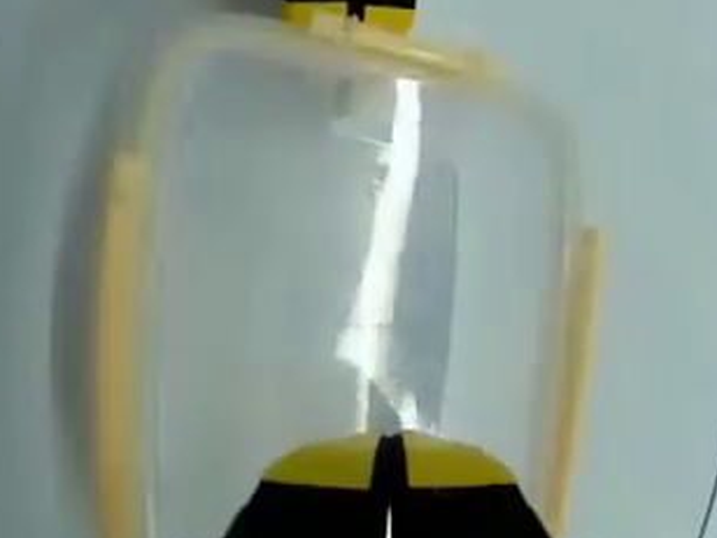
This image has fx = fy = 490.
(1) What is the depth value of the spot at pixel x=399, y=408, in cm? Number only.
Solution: 21.3
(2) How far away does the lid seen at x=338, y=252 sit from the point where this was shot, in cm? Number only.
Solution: 20.3
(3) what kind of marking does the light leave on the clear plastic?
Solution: a bright white streak of glare
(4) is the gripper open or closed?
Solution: looks open
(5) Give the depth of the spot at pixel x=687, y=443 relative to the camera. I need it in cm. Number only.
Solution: 29.1
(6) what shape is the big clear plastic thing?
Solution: rectangle with rounded corners
